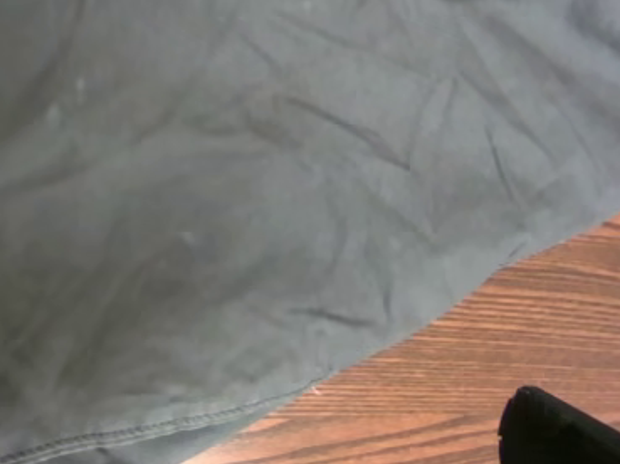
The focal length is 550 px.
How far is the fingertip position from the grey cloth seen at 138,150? 0.139 metres
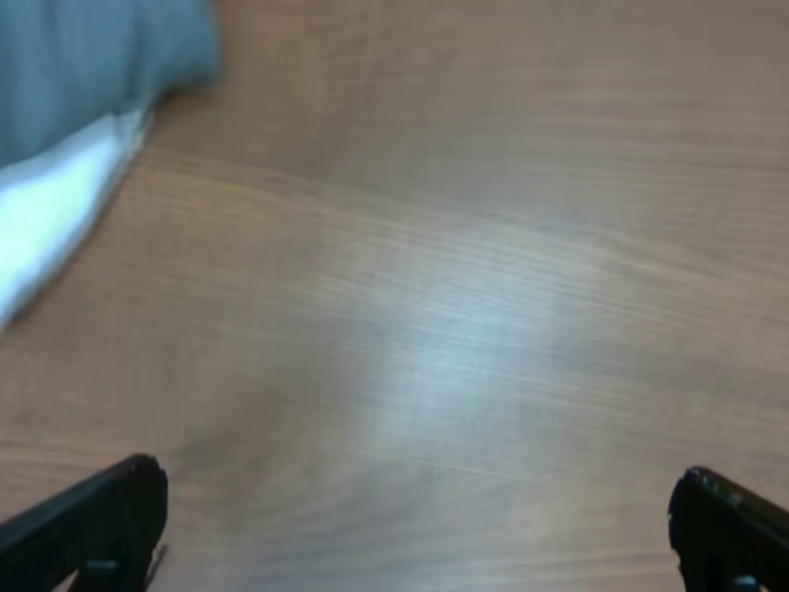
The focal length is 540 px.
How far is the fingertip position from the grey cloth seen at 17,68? 0.280 metres
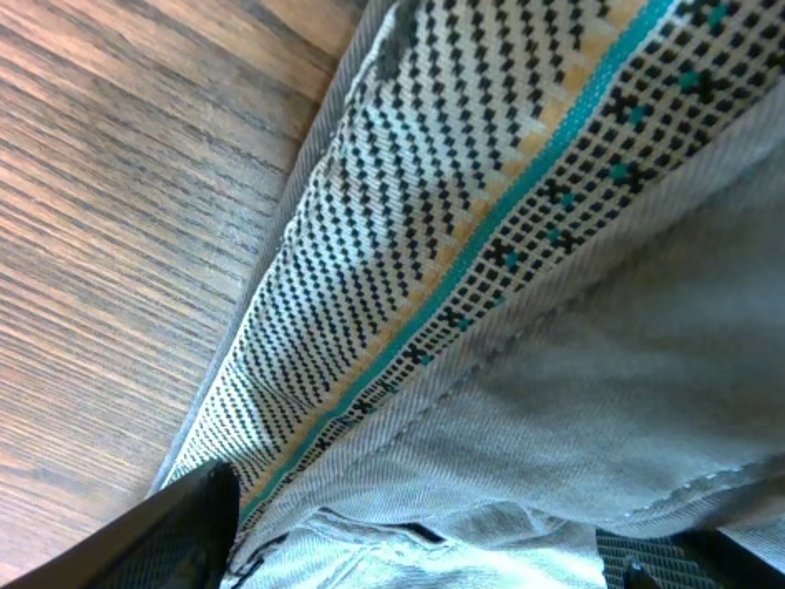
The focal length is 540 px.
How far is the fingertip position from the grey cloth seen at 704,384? 0.051 metres
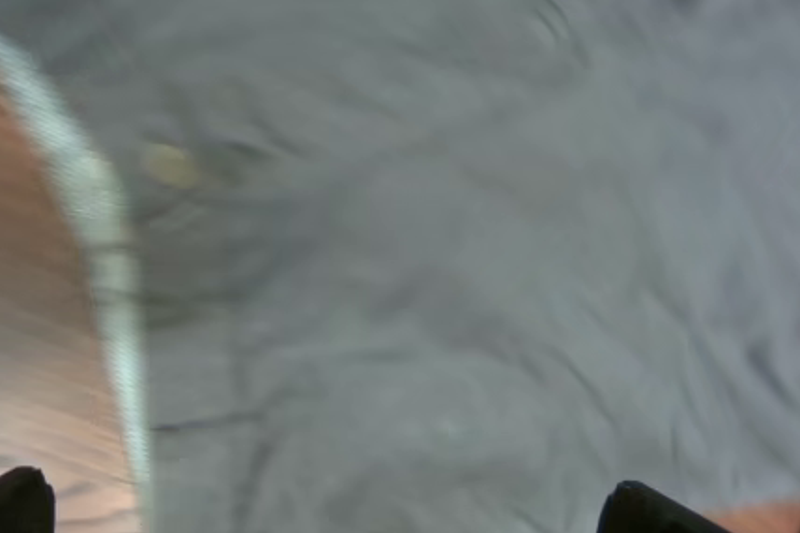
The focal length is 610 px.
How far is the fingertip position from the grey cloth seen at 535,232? 0.240 metres
